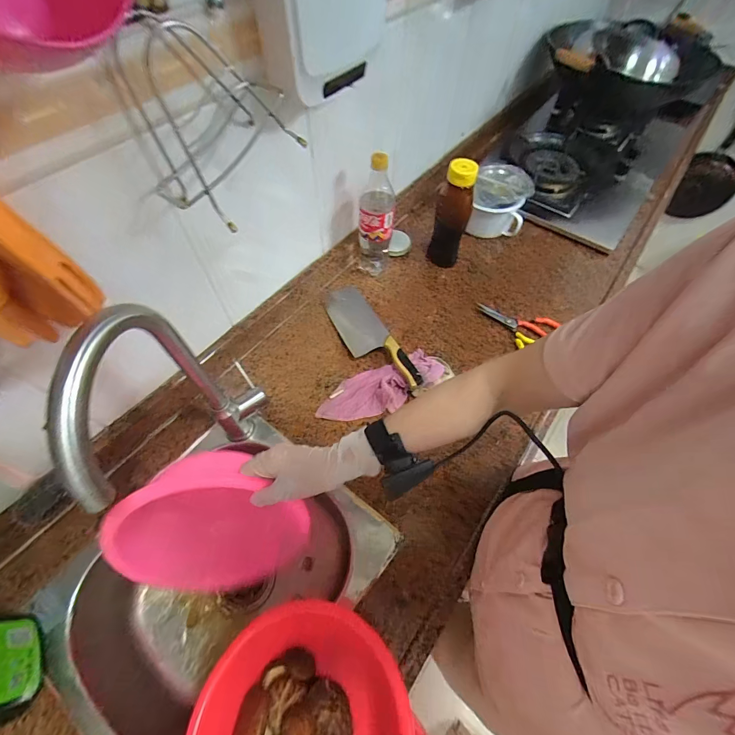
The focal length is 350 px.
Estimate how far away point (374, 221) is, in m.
0.671
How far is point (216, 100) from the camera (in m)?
0.334
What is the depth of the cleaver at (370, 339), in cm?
68.9
